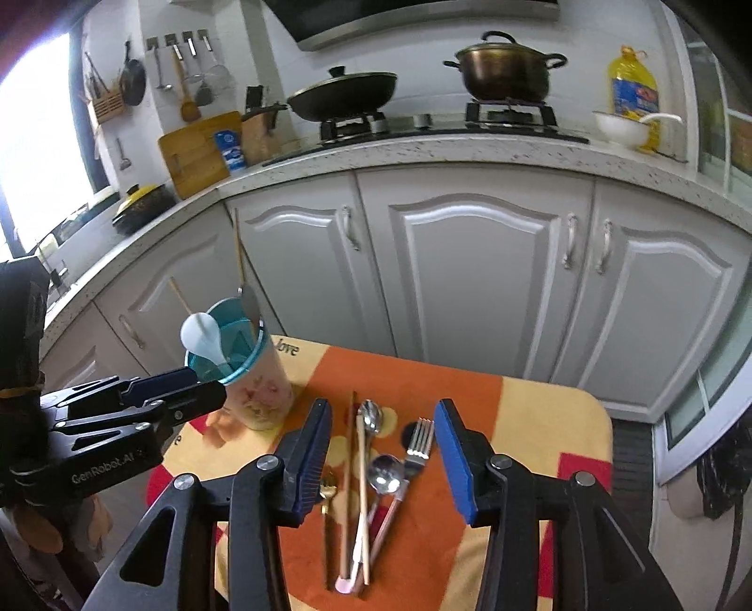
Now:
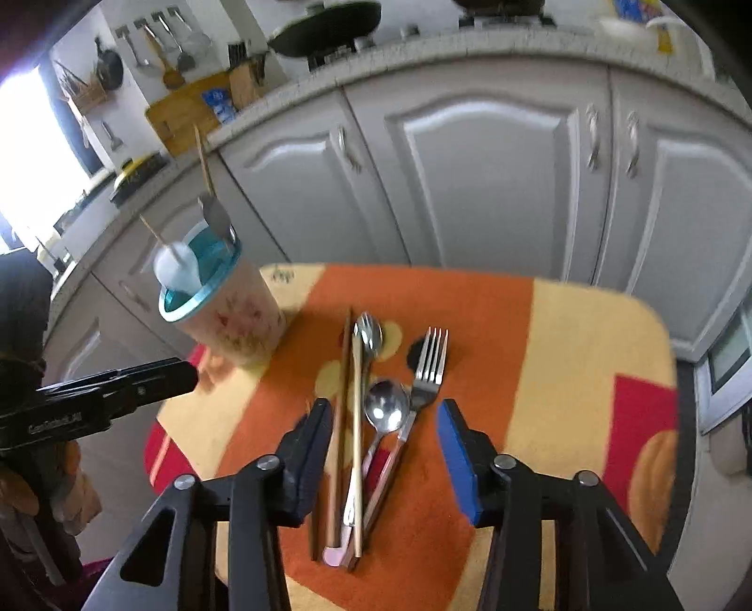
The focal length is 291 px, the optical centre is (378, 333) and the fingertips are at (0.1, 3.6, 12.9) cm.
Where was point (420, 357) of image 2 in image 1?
[412, 439]
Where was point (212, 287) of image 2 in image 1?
[242, 369]
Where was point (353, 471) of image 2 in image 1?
[360, 522]
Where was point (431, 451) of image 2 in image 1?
[420, 507]
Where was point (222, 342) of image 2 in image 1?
[243, 409]
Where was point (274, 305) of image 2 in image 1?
[286, 380]
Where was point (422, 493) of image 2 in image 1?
[414, 538]
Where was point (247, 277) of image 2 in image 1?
[271, 362]
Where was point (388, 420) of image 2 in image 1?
[388, 486]
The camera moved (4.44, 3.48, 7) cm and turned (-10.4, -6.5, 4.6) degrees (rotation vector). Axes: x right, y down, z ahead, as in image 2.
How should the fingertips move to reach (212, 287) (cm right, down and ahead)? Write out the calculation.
Same point in image 1: (242, 369)
Lens distortion: too large to triangulate
Depth by eye ≈ 23.3 cm
Right of the camera ≈ -15.3 cm
Down from the camera ≈ -4.2 cm
From the fingertips = (right, down, depth) - fingertips = (-15.3, -4.2, 23.3) - (0.1, 3.6, 12.9) = (-15.4, -7.8, 10.4) cm
Would closing now pinch that exact spot? no
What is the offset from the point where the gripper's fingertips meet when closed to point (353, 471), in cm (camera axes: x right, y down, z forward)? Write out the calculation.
Same point in image 1: (360, 522)
Lens distortion: noticeable, but triangulation still works here
Corrected for the turn = (360, 522) rotated by (10.4, 6.5, -4.6) degrees = (405, 454)
Shift in x = 405 - 353 = 52 px
Pixels from centre = 405 - 378 = 27 px
Depth = (focal length × move right - pixels from centre × move ahead) / shift = (291 × 4.44 - 27 × 7) / 52 = (1292.04 - 189) / 52 = 1103.04 / 52 = 21.2 cm
Right of the camera ≈ -2.0 cm
Down from the camera ≈ 10.9 cm
From the fingertips = (right, down, depth) - fingertips = (-2.0, 10.9, 21.2) - (0.1, 3.6, 12.9) = (-2.1, 7.3, 8.3) cm
Would closing now pinch that exact spot? no
